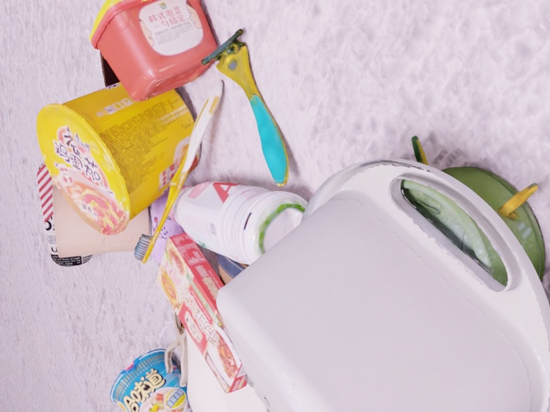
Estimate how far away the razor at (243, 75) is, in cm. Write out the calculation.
Edges: (227, 39), (282, 186)
Physical span parallel to the image plane ≈ 12.8 cm
Span in pixels = √((282 − 227)² + (186 − 39)²) = 157 px
Focal length ≈ 780 px
Distance = focal length × physical span / span in pixels = 780 × 12.8 / 157 = 63.6 cm
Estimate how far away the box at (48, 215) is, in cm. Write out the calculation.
Edges: (37, 169), (84, 264)
Physical span parallel to the image plane ≈ 14.6 cm
Span in pixels = √((84 − 37)² + (264 − 169)²) = 106 px
Distance = focal length × physical span / span in pixels = 780 × 14.6 / 106 = 107.4 cm
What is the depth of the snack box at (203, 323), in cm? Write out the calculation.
Edges: (167, 239), (245, 385)
Physical span parallel to the image plane ≈ 16.5 cm
Span in pixels = √((245 − 167)² + (385 − 239)²) = 166 px
Distance = focal length × physical span / span in pixels = 780 × 16.5 / 166 = 77.5 cm
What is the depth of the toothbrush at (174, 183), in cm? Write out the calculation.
Edges: (222, 81), (141, 262)
Physical span parallel to the image plane ≈ 18.4 cm
Span in pixels = √((222 − 141)² + (262 − 81)²) = 198 px
Distance = focal length × physical span / span in pixels = 780 × 18.4 / 198 = 72.5 cm
